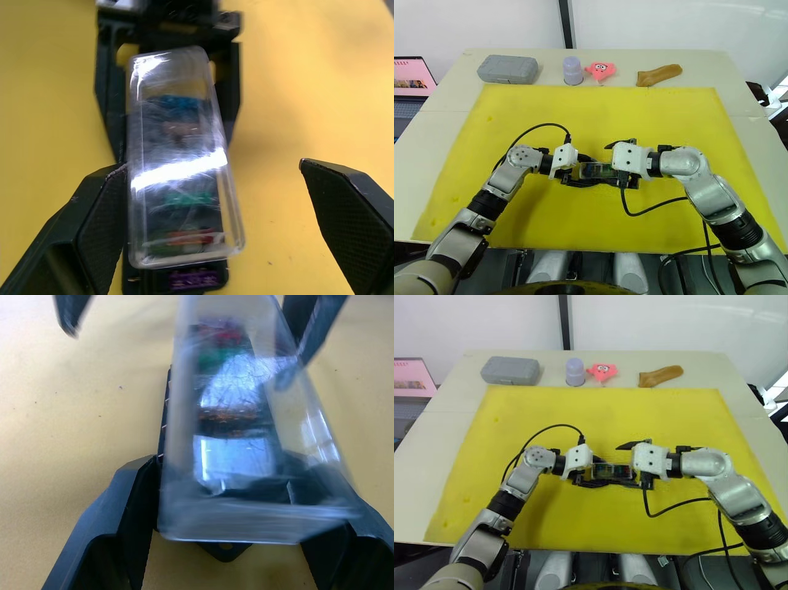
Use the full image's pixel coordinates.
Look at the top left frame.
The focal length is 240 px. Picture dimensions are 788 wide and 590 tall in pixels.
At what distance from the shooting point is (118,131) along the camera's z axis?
0.394ft

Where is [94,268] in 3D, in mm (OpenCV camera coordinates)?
(-28, 33, 64)

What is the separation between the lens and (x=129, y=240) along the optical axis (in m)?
0.093

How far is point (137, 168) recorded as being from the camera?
0.339 feet

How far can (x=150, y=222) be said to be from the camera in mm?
95

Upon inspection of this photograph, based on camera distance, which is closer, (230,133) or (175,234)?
(175,234)

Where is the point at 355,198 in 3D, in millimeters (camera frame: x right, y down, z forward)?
(44, 15, 68)

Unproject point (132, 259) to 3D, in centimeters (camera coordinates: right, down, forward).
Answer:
(-2.5, 4.3, 9.0)

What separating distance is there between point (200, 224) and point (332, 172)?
52 mm

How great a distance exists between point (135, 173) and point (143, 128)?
0.072ft

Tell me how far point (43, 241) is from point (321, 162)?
9.2cm

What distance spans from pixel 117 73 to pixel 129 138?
0.125 ft

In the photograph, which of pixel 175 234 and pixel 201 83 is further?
pixel 201 83

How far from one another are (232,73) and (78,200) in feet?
0.351

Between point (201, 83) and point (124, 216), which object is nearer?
point (124, 216)

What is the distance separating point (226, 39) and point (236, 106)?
3.8cm

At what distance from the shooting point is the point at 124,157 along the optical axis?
11.9cm

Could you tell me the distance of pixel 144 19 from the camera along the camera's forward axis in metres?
0.118

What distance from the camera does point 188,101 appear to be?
4.77 inches

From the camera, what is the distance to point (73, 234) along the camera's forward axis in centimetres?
5.8

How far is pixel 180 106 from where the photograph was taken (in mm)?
119
